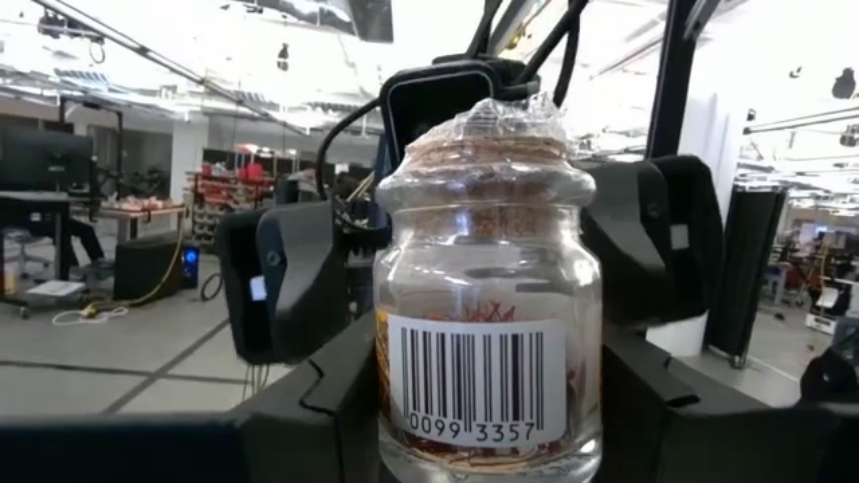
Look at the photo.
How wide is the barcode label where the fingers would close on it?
2.0 cm wide.
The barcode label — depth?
Somewhere near 6.9 cm.
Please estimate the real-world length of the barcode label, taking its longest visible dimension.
Best guess, 2.9 cm.
